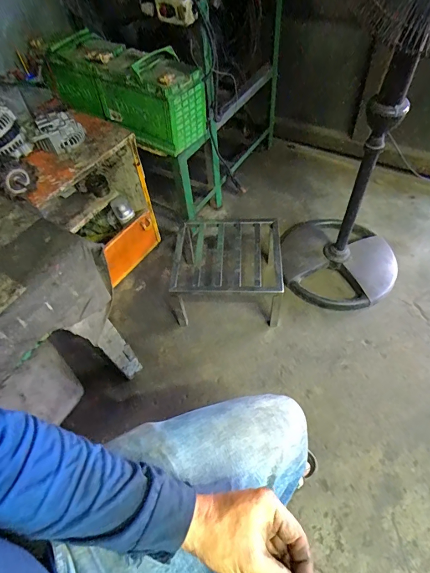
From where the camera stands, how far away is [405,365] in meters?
1.07

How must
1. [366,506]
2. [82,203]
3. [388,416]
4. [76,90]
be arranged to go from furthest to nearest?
[82,203] > [76,90] > [388,416] > [366,506]

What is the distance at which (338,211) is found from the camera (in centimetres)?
144.4

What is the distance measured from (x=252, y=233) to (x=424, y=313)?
632 mm

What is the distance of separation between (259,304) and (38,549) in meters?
0.96

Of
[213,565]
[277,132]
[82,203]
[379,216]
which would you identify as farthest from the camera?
[277,132]

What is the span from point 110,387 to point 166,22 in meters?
1.06

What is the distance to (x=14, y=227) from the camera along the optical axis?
75.3 centimetres

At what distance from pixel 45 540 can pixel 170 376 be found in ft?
2.45

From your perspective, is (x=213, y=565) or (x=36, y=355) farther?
(x=36, y=355)

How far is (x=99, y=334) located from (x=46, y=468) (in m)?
0.52

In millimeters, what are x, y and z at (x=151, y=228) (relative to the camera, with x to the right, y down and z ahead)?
(-239, -215, 1314)

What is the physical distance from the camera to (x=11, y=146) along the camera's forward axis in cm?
93.6

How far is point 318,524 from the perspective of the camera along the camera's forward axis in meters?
0.85

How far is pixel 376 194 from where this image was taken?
152.0 centimetres

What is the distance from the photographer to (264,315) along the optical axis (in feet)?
3.94

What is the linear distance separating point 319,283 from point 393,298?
24.5cm

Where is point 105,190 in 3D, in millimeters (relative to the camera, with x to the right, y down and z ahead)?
(-402, -352, 1290)

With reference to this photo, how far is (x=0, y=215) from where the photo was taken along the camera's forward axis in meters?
0.77

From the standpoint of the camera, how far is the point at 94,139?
41.62 inches

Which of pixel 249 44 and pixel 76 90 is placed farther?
pixel 249 44

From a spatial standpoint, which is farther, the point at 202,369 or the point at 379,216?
the point at 379,216

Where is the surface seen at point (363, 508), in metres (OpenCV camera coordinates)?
(0.365, 0.543, 0.861)
